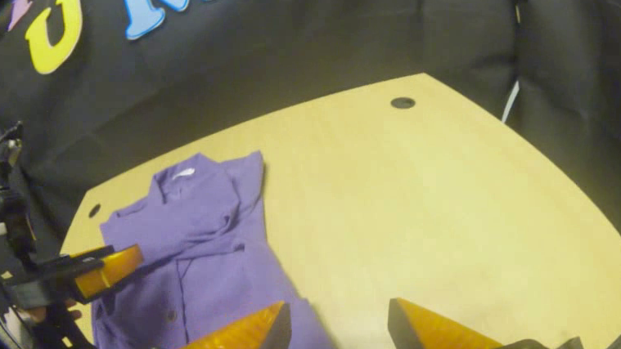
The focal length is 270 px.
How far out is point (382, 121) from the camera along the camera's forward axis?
0.498m

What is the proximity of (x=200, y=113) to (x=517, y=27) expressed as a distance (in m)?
0.889

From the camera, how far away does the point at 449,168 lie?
1.152 feet

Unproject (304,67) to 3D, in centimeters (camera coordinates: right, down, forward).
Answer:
(-1.8, -29.2, 58.5)

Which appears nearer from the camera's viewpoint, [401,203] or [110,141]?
[401,203]

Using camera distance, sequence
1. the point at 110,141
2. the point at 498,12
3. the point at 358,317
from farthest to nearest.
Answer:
the point at 110,141 → the point at 498,12 → the point at 358,317

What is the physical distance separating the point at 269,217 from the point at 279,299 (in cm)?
15.3

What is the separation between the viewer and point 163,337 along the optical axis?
0.797ft

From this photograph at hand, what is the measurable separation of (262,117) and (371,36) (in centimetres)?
35.9

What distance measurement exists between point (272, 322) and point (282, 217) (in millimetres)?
260

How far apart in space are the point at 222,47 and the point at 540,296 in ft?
2.403

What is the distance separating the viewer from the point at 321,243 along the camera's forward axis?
1.047 ft

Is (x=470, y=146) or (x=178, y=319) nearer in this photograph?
(x=178, y=319)

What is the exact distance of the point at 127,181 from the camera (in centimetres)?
62.4

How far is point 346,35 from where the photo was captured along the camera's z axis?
54.0 centimetres

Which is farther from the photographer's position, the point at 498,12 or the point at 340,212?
the point at 498,12

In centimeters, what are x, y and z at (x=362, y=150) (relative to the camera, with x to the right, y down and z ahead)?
(8.9, -4.7, 44.4)

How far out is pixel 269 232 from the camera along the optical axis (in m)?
0.357

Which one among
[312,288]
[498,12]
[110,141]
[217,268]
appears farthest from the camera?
[110,141]

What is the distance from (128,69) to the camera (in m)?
0.489

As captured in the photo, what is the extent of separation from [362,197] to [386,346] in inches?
8.81

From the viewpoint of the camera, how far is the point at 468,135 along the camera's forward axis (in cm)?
39.5

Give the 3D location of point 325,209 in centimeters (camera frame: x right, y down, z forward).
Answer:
(2.0, 5.6, 36.3)
